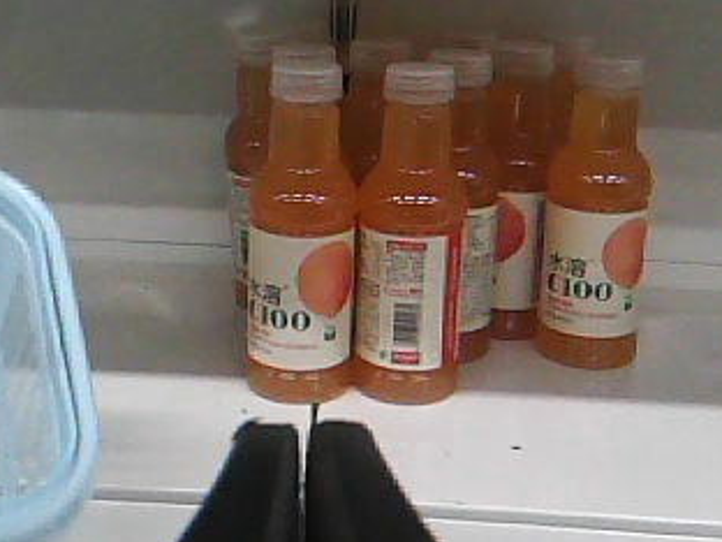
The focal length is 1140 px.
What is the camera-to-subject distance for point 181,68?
0.840 metres

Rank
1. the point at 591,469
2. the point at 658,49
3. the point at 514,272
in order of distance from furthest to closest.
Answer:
the point at 658,49
the point at 514,272
the point at 591,469

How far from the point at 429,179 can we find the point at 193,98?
0.905ft

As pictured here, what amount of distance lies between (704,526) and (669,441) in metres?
0.087

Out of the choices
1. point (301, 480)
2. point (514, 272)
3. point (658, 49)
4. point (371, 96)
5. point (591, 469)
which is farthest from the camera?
point (658, 49)

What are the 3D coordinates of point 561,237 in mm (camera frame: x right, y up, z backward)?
(124, 21, -722)

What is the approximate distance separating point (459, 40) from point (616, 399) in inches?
11.29

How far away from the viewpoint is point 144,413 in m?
0.654

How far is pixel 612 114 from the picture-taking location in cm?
69.7

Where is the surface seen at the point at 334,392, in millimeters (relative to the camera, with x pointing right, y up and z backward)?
(-16, -72, -677)

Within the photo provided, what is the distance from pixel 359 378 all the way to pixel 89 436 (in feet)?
1.134

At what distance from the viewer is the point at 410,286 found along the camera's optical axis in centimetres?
64.9

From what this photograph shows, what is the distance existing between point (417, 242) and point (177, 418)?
0.555 feet

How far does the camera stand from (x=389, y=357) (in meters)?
0.667

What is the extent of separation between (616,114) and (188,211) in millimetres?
342

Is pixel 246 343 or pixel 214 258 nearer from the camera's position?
pixel 246 343

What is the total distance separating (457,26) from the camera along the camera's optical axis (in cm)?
83.6

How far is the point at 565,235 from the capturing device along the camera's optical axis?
0.718m

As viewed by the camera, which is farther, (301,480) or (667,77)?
(667,77)

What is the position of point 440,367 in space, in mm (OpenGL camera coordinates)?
(46, -56, -674)

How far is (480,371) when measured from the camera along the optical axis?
72.5cm

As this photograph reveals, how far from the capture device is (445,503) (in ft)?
1.900

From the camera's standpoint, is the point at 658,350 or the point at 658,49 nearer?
the point at 658,350
